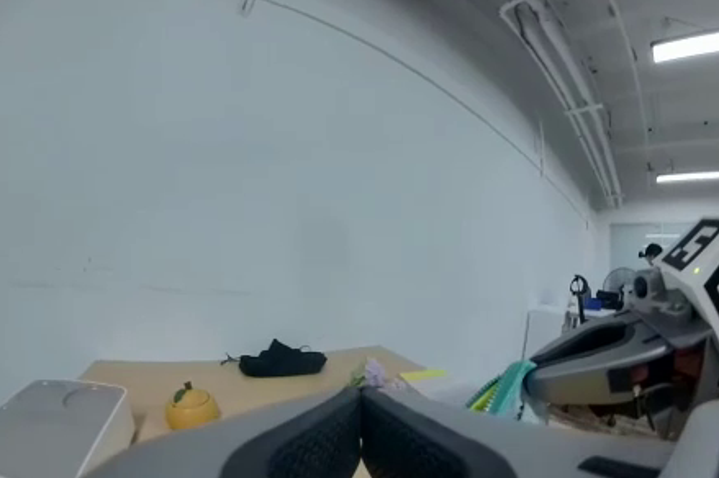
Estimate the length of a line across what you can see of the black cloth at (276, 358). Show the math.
Real size: about 26.2 cm
Opposite edges: (239, 358), (326, 358)
Size in pixels = 326 - 239 = 87 px
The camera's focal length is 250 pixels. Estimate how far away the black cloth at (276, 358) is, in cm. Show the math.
Distance from the camera = focal length * real size / size in pixels = 250 * 26.2 / 87 = 75.3 cm
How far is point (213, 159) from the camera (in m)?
0.656
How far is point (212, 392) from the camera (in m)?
0.502
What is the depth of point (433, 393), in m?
0.561
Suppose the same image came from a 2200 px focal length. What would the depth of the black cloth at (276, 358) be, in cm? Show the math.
Distance from the camera = focal length * real size / size in pixels = 2200 * 26.2 / 87 = 662.5 cm
